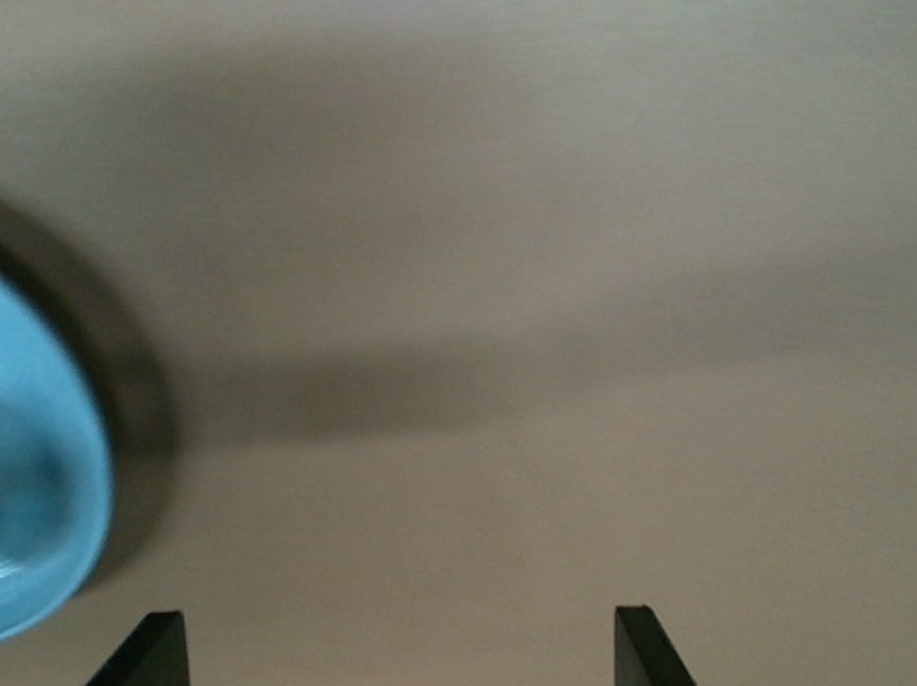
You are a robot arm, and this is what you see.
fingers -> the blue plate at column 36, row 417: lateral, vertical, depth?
14.8cm left, then 2.2cm up, then 11.9cm forward
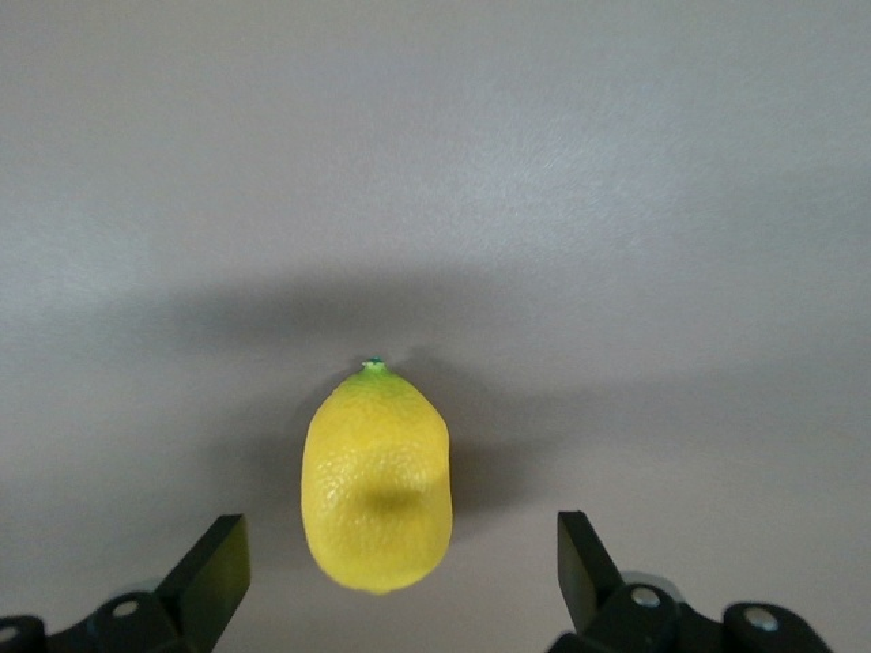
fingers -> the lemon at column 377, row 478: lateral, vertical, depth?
1.1cm left, then 0.3cm up, then 2.6cm forward
